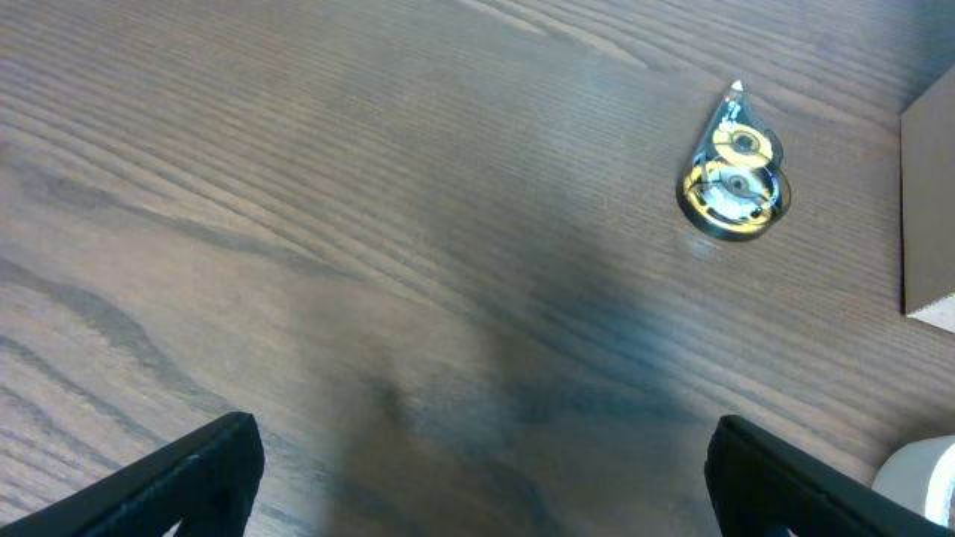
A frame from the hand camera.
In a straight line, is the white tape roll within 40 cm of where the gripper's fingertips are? yes
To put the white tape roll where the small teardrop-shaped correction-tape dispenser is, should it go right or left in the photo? left
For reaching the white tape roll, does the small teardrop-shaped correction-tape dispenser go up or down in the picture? down
